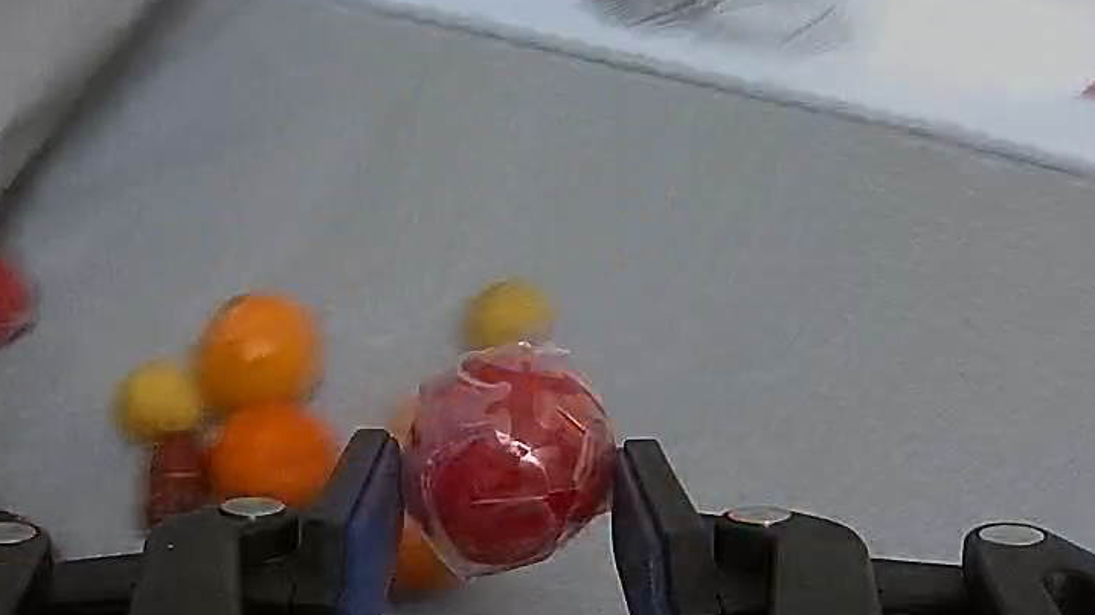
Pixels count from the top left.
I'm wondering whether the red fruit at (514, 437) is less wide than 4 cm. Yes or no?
yes
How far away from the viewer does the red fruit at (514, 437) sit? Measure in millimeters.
Looks like 132 mm.
